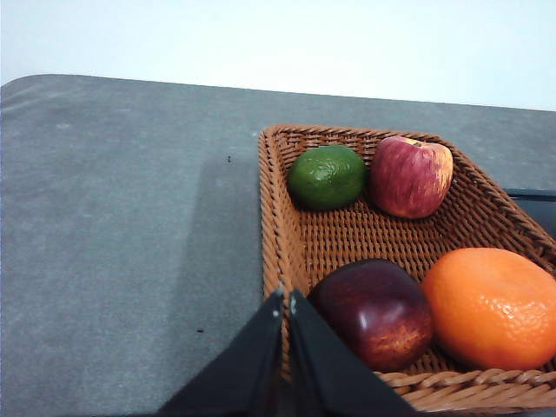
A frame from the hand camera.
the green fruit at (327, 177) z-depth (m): 0.335
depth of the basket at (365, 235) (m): 0.343
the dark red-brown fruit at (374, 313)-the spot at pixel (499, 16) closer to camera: dark red-brown fruit at (374, 313)
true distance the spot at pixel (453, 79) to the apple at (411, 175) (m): 0.487
